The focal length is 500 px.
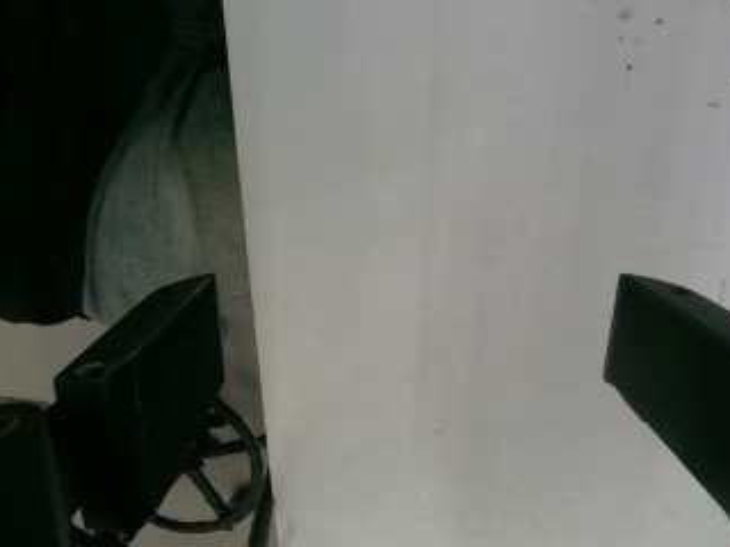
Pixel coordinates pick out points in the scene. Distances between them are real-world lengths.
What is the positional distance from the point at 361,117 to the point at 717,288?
0.629ft

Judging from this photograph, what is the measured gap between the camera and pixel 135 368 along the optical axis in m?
0.069

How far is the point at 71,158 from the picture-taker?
1.067 feet

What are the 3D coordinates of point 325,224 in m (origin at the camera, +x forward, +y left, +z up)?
(0.254, 0.020, 0.025)

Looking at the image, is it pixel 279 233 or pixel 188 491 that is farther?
pixel 188 491

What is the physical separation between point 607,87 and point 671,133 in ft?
0.119

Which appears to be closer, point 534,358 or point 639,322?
point 639,322

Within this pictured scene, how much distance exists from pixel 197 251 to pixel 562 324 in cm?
24.4

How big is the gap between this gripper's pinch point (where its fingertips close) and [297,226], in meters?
0.153

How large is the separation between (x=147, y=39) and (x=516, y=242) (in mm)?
286

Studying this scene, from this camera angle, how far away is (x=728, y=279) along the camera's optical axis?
0.236 meters

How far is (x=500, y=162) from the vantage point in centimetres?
23.7

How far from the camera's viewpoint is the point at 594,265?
243mm

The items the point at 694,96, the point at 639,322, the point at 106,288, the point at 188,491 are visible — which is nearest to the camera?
the point at 639,322

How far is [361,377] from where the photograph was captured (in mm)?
272

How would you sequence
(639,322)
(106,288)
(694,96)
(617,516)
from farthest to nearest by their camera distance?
(106,288) → (617,516) → (694,96) → (639,322)

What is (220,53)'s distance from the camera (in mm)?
393

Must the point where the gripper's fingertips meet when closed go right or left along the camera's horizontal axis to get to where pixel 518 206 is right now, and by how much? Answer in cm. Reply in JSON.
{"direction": "right", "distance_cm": 6.5}

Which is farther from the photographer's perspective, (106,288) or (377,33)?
(106,288)

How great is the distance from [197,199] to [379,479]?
0.217 meters

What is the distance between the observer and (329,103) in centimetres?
24.0

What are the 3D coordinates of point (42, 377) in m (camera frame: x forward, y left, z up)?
(1.062, 0.693, -0.223)

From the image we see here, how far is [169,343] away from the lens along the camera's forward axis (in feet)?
0.258

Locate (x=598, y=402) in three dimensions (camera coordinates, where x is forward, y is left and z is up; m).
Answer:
(0.259, -0.123, -0.068)

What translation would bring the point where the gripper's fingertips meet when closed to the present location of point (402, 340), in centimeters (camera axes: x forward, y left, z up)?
(15.2, -1.0, -2.9)

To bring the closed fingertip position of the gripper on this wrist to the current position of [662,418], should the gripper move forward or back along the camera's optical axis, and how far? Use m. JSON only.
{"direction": "back", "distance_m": 0.025}

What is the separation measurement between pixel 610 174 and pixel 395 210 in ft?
0.337
